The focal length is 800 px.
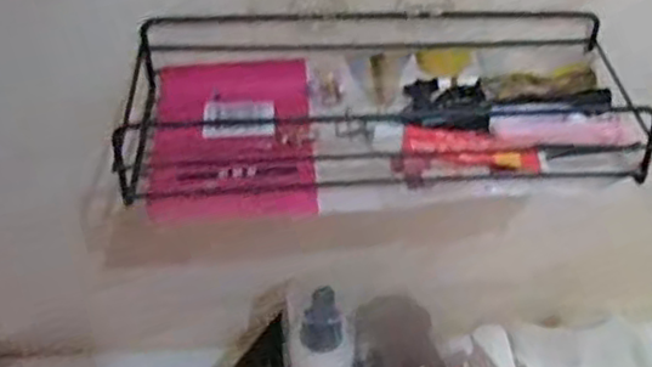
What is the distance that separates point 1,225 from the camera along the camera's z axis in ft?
1.822

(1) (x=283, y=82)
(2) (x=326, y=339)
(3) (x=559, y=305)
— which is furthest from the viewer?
(3) (x=559, y=305)

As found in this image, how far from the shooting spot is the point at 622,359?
0.559m

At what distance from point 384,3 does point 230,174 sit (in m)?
0.130

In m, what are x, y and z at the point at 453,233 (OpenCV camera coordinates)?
(0.094, 0.036, 0.578)

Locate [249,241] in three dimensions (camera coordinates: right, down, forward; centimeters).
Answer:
(-5.4, 4.2, 59.4)

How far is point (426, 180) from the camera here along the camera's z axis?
1.375 ft

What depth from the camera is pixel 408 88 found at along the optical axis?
472 millimetres

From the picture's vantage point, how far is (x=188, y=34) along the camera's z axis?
0.461 m

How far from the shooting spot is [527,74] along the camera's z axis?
0.480 m

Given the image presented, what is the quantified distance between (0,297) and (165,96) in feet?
0.671

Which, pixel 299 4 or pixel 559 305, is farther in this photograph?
pixel 559 305

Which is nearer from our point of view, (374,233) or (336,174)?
(336,174)

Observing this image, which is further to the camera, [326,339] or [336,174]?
[326,339]

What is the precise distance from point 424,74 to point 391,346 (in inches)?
7.13

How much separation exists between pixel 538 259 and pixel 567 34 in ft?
0.671

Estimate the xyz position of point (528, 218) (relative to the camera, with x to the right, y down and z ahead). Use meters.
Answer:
(0.149, 0.025, 0.579)

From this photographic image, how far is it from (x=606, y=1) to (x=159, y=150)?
26.7 centimetres

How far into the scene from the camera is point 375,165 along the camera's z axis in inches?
16.72

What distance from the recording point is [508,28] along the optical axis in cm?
46.6

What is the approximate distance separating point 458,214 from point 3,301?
319 mm

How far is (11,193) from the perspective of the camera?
1.825 ft

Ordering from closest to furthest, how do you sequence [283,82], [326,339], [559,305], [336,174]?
[336,174], [283,82], [326,339], [559,305]
